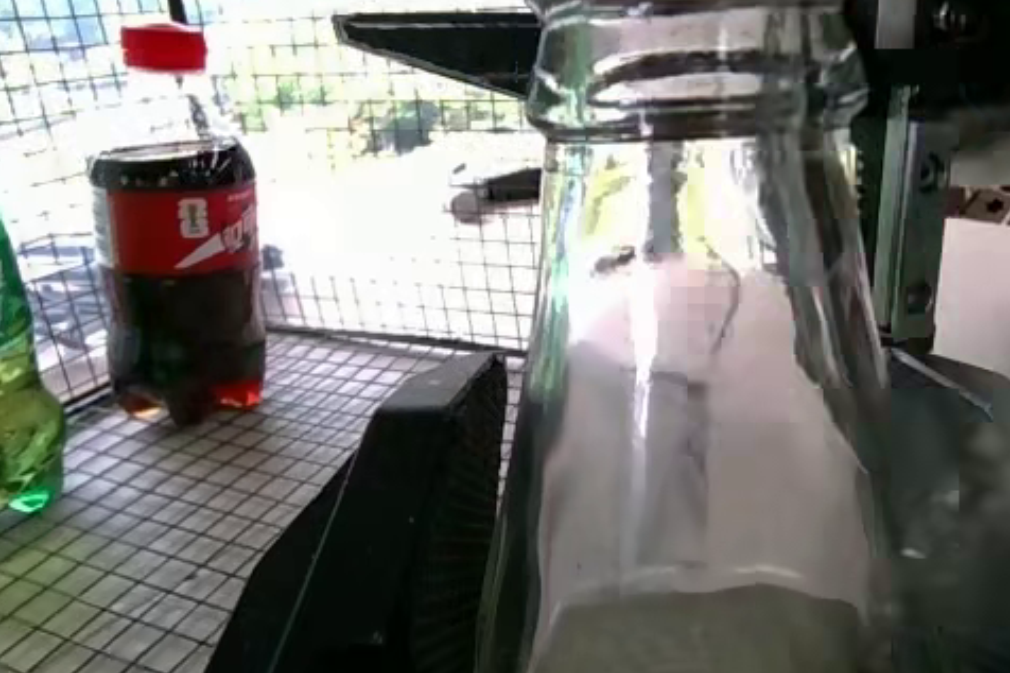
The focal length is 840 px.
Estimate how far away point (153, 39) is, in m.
0.313
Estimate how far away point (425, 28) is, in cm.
11.6
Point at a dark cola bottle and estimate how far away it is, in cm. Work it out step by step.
Location: (179, 251)
Edges: (157, 24), (196, 421)
Size in the image = sqrt((196 - 157)^2 + (421 - 24)^2) = 399 px
Real size ≈ 16.2 cm
Distance = focal length * real size / size in the image = 840 * 16.2 / 399 = 34.1 cm
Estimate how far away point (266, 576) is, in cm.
6.5
